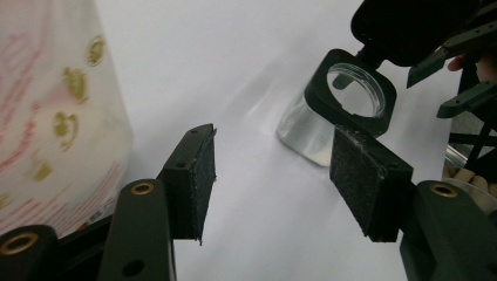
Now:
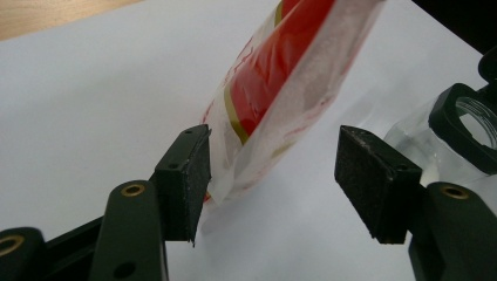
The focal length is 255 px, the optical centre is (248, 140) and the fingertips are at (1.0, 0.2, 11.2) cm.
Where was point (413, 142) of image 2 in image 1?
[300, 119]
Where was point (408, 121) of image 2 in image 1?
[298, 96]
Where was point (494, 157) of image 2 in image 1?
[364, 125]
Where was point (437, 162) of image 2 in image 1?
[319, 138]
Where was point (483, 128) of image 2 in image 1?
[366, 91]
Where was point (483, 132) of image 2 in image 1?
[365, 96]
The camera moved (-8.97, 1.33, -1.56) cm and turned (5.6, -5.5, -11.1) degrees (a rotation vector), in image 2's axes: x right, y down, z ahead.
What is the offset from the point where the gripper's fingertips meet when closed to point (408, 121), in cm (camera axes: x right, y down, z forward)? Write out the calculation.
Same point in image 1: (298, 96)
Lens distortion: small
Corrected for the turn = (298, 96) rotated by (-5.6, 5.5, 11.1) degrees = (329, 133)
Shift in x = 329 - 408 = -79 px
Pixels from centre = 329 - 248 = 81 px
Depth = (focal length * move right - pixels from centre * move ahead) / shift = (255 * (-8.97) - 81 * (-1.56)) / (-79) = (-2287.35 - (-126.36)) / (-79) = -2160.99 / (-79) = 27.4 cm
Right of the camera: about 17.4 cm
Down from the camera: about -2.1 cm
From the fingertips = (right, down, depth) - fingertips = (17.4, -2.1, 27.4) - (1.0, 0.2, 11.2) = (16.4, -2.3, 16.2) cm
Between the fingers? no
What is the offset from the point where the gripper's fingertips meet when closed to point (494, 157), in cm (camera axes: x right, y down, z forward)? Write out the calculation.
Same point in image 1: (364, 125)
Lens distortion: small
Corrected for the turn = (364, 125) rotated by (-5.6, 5.5, 11.1) degrees = (394, 176)
Shift in x = 394 - 494 = -100 px
Pixels from centre = 394 - 248 = 146 px
Depth = (focal length * move right - pixels from centre * move ahead) / shift = (255 * (-8.97) - 146 * (-1.56)) / (-100) = (-2287.35 - (-227.76)) / (-100) = -2059.59 / (-100) = 20.6 cm
Right of the camera = (x - centre x) * depth / focal length = (494 - 248) * 20.6 / 255 = 19.9 cm
Down from the camera = (y - centre y) * depth / focal length = (157 - 140) * 20.6 / 255 = 1.4 cm
From the fingertips = (right, down, depth) - fingertips = (19.9, 1.4, 20.6) - (1.0, 0.2, 11.2) = (18.9, 1.2, 9.4) cm
Between the fingers? no
